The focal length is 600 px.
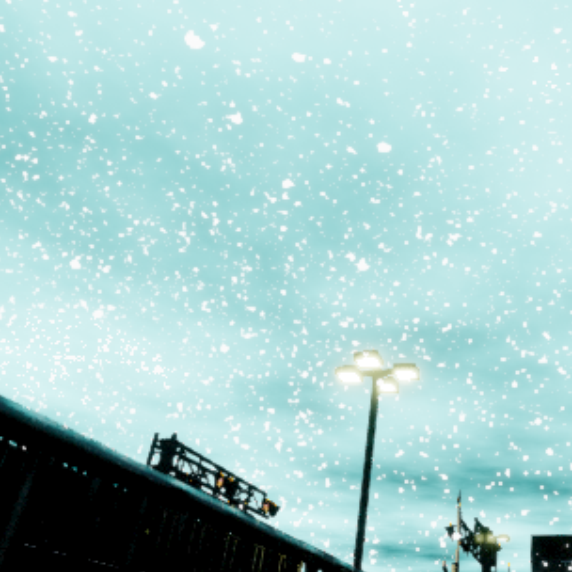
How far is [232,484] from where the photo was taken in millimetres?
25236

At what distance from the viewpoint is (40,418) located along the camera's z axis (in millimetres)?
692

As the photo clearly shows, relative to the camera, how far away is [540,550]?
54.8 m

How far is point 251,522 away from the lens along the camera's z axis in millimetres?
1033

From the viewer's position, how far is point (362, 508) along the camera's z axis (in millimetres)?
15419

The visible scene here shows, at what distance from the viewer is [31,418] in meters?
0.68

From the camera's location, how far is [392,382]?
58.5 feet

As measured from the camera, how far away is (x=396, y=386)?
709 inches
